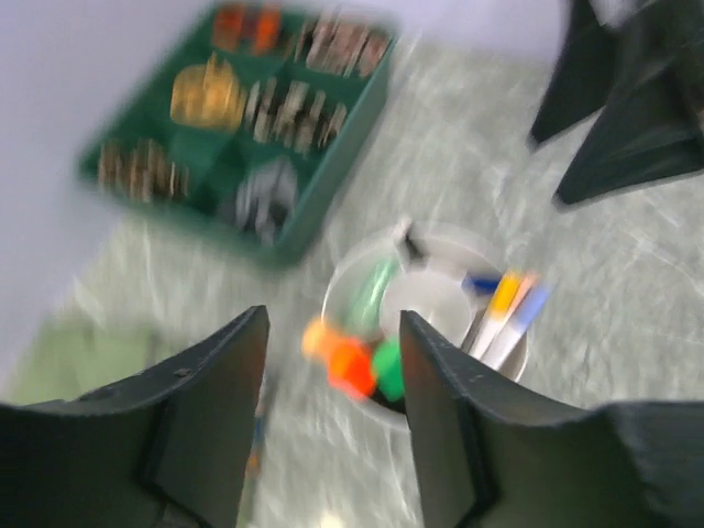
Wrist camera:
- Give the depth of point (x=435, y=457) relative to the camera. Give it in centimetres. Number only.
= 8.2
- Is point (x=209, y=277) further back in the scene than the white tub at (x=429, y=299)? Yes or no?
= Yes
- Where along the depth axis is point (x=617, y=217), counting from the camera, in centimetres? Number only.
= 44.2
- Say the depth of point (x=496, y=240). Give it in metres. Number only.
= 0.442
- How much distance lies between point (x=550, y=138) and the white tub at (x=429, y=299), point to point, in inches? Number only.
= 6.5
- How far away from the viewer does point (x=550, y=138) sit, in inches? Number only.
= 13.2
